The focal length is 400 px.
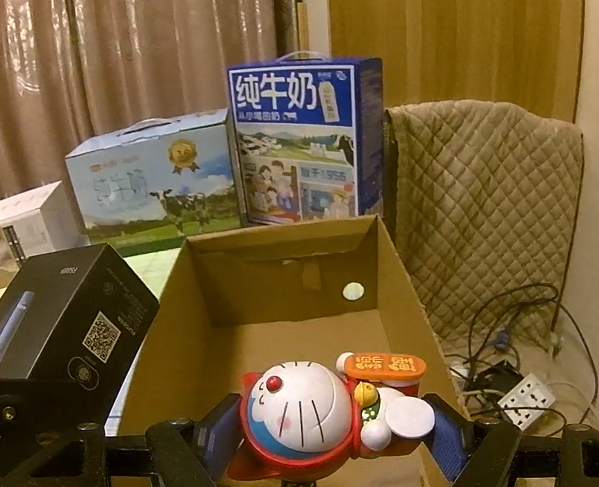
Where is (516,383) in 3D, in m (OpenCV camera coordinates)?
(0.412, 0.258, 0.674)

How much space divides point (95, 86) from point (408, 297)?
1.456m

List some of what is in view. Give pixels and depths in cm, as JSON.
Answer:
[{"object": "glossy round-headed cat figurine", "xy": [312, 412], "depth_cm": 11.0}]

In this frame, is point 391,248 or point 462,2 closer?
point 391,248

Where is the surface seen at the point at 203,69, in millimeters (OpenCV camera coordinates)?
(-350, -637, 1375)

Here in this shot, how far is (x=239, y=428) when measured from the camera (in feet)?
0.382

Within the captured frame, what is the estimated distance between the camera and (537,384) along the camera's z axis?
0.612 m

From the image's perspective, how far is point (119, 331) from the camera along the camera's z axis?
0.161 m

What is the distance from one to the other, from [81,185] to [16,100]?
3.929 feet

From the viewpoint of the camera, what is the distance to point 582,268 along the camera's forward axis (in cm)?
70.7

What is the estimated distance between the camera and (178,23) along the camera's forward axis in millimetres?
1297

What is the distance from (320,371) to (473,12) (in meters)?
0.711

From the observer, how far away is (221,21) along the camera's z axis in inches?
50.45

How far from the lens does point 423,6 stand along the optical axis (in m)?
0.590

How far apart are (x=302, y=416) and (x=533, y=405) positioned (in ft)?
2.180

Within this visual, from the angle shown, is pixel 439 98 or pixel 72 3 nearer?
pixel 439 98

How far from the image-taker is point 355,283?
0.472m
